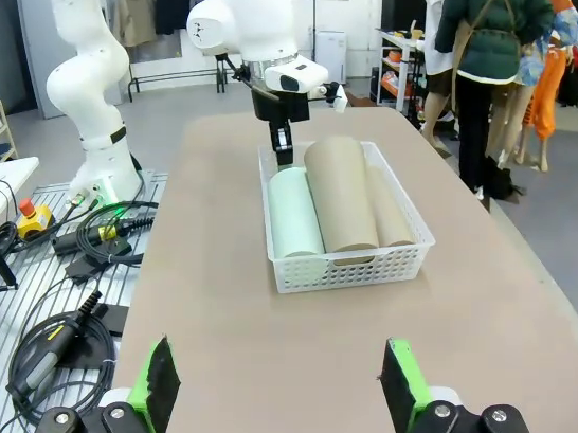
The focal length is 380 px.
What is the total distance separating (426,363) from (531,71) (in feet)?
6.839

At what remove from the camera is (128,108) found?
3.522 m

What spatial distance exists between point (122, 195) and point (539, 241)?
211.8 cm

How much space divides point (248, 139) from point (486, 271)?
23.51 inches

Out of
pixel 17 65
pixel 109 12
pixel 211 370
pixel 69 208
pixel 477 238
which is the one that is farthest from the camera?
pixel 17 65

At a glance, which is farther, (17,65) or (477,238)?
(17,65)

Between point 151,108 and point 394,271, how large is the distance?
3.509m

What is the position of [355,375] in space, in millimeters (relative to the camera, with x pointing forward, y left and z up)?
(395, -74, -175)

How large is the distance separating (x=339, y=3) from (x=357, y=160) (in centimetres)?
382.0

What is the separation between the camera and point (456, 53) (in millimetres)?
1738

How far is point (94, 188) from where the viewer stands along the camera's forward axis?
853 millimetres

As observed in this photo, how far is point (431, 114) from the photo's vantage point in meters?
2.361

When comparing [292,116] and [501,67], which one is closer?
[292,116]

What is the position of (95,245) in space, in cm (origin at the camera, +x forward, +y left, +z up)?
(77.7, 43.0, -6.0)

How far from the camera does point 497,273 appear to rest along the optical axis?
1.681 feet

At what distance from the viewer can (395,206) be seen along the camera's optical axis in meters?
0.521

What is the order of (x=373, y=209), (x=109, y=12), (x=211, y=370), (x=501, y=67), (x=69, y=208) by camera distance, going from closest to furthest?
(x=211, y=370) → (x=373, y=209) → (x=69, y=208) → (x=501, y=67) → (x=109, y=12)

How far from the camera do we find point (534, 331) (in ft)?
1.382

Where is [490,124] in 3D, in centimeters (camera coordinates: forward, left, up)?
(210.8, -124.8, 58.1)

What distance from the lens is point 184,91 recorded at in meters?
3.814

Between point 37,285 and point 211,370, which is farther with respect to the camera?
point 37,285

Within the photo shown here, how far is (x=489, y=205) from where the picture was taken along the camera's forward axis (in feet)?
7.082

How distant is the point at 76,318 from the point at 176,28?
3.659 metres
